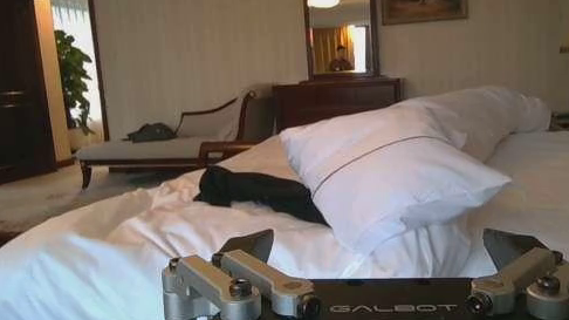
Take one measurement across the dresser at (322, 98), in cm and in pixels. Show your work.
Actual size ≈ 109.4 cm
Opposite edges: (276, 108), (400, 83)
Size in pixels = √((400 − 276)² + (108 − 83)²) = 126 px
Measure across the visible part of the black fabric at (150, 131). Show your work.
Actual size ≈ 42.1 cm
Opposite edges: (127, 134), (172, 130)
Size in pixels = √((172 − 127)² + (134 − 130)²) = 45 px
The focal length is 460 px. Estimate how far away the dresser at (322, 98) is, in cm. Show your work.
Distance = focal length × actual size / size in pixels = 460 × 109.4 / 126 = 399.4 cm
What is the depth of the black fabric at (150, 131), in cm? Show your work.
Distance = focal length × actual size / size in pixels = 460 × 42.1 / 45 = 430.4 cm
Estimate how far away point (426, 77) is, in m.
4.169
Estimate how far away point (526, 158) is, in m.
1.726
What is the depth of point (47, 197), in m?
3.839
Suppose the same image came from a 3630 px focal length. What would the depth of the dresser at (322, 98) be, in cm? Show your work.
Distance = focal length × actual size / size in pixels = 3630 × 109.4 / 126 = 3151.8 cm
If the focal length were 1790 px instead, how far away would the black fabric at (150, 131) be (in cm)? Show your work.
Distance = focal length × actual size / size in pixels = 1790 × 42.1 / 45 = 1674.6 cm
